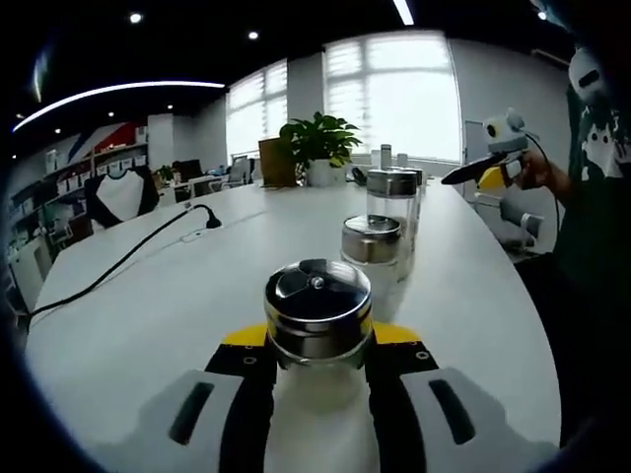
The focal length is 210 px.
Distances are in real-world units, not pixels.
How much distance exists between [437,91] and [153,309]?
2.74 m

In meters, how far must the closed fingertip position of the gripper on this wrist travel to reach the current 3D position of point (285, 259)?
0.17

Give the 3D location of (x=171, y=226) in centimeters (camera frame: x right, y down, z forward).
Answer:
(-41.7, -2.2, 46.0)

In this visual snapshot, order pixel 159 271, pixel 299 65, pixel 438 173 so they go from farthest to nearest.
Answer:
pixel 299 65
pixel 438 173
pixel 159 271

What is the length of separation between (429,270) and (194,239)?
0.42m

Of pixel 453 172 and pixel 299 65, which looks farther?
pixel 299 65

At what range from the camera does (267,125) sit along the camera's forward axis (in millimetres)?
3030

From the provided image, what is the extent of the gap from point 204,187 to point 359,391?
3.59 meters

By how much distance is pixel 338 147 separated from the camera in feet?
3.04

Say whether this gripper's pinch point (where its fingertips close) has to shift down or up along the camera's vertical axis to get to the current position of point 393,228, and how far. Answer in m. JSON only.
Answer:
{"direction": "up", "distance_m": 0.055}

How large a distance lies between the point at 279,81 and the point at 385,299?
3602 millimetres

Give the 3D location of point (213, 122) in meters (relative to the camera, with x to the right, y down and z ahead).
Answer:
(-2.433, -2.490, 3.672)

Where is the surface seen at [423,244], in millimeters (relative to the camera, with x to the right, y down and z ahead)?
(166, 17, 313)

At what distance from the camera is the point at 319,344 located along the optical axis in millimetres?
68

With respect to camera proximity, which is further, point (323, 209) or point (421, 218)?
point (323, 209)

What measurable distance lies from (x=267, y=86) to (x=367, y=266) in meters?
3.77

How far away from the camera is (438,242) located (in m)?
0.32

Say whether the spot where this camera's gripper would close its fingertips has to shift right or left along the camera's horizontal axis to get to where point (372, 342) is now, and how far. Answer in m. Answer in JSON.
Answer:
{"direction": "right", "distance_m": 0.026}

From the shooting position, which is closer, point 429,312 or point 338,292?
point 338,292

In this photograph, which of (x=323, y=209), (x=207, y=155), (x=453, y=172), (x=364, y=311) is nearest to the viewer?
(x=364, y=311)

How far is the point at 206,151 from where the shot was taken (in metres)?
4.06

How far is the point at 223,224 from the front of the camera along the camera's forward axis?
0.45 metres

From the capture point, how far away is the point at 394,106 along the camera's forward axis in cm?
200.1

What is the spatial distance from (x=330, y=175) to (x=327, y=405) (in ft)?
2.99

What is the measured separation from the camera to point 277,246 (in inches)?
12.81

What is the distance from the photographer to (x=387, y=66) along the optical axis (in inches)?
71.43

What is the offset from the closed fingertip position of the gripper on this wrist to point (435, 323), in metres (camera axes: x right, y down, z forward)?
(0.105, 0.031, 0.031)
